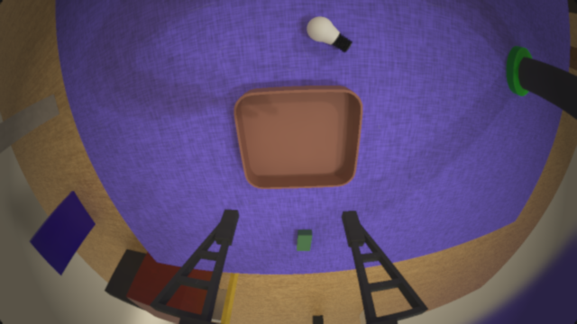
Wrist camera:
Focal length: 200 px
> Would you say the bulb at (327, 33) is left or right of the gripper?
Right.
> Would you say the spot at pixel (141, 48) is left or right of the gripper?
Left.
> Would you say the block at (304, 239) is left or right of the gripper?
Right.
> Would you say the spot at pixel (194, 190) is left or right of the gripper?
Left.
> Would you say the spot at pixel (425, 198) is left or right of the gripper?
Right.
> According to the camera on the gripper, do we move up or down to point at the bulb at (327, 33)?
Up.
